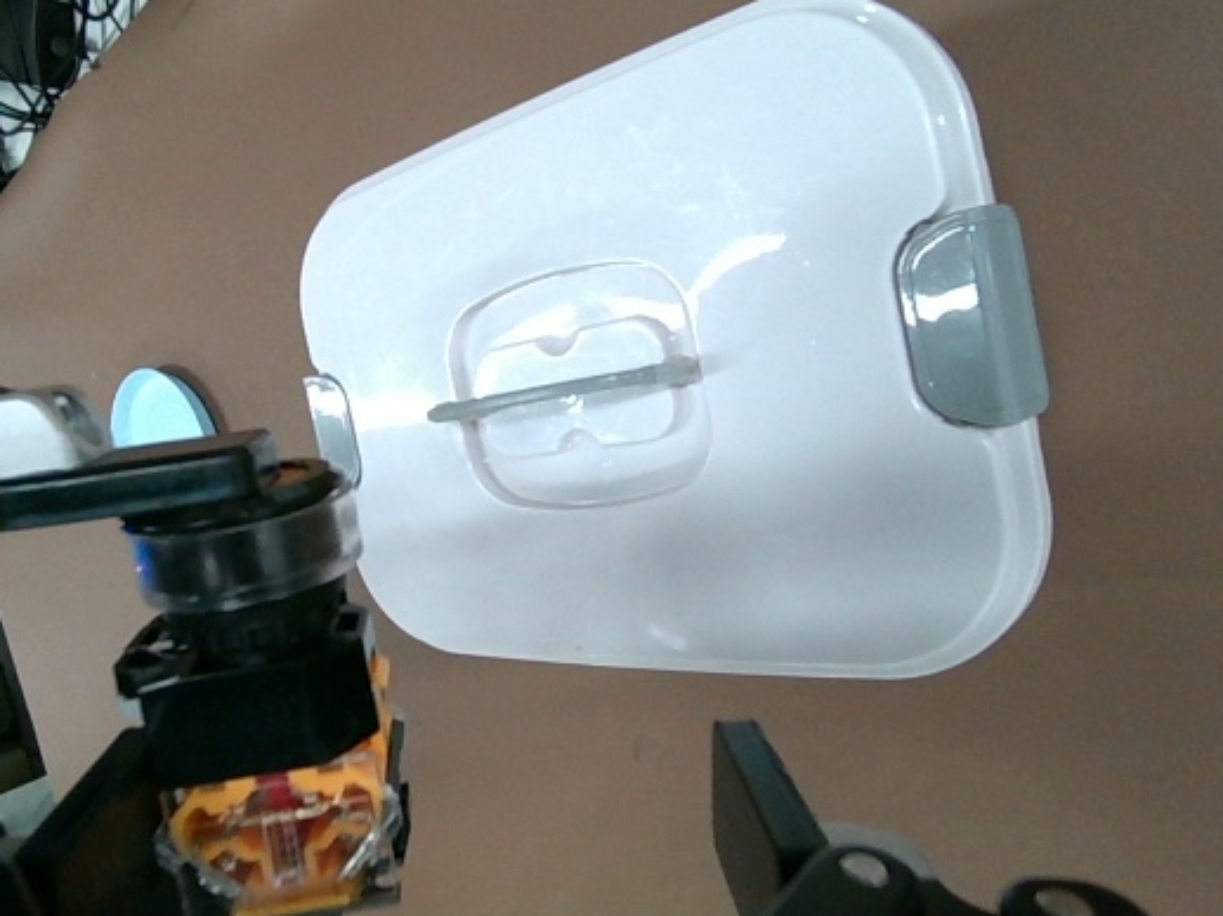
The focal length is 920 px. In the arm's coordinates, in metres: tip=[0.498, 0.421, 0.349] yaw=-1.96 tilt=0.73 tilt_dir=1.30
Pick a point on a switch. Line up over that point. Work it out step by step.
Switch: pixel (267, 744)
Spot straight below the gripper: (850, 494)
Error right in the picture ≈ -0.014 m
Error up in the picture ≈ 0.007 m, ignoring height (the point only appears below the landing spot because of the viewpoint)
Picture right, in the arm's axes = (cos(yaw), sin(yaw)) = (cos(-1.96), sin(-1.96)) = (-0.379, -0.925)
Picture up, in the arm's axes = (-sin(yaw), cos(yaw)) = (0.925, -0.379)
Move = error right × picture right + error up × picture up = -0.014 × (-0.379, -0.925) + 0.007 × (0.925, -0.379) = (0.012, 0.010) m
New position = tip + move = (0.498, 0.421) + (0.012, 0.010) = (0.510, 0.431) m
Length of the move = √(0.012² + 0.010²) = 0.016 m
Lined up before the move (within 0.02 m)? 0.016 < 0.02, so yes
